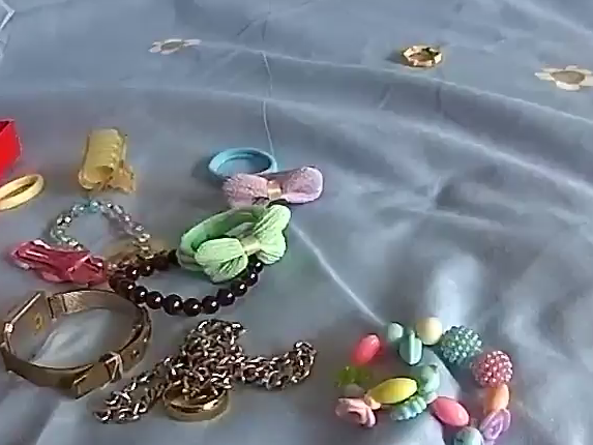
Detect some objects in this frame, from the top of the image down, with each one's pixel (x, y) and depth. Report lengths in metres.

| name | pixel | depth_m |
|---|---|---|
| yellow hair claw clip | [104, 167] | 0.342 |
| pink bow hair clip | [302, 184] | 0.304 |
| silver metal chain | [59, 233] | 0.327 |
| pink bow hair clip | [50, 263] | 0.296 |
| black bead bracelet | [123, 277] | 0.268 |
| silver metal chain | [211, 359] | 0.229 |
| gold ring | [184, 409] | 0.210 |

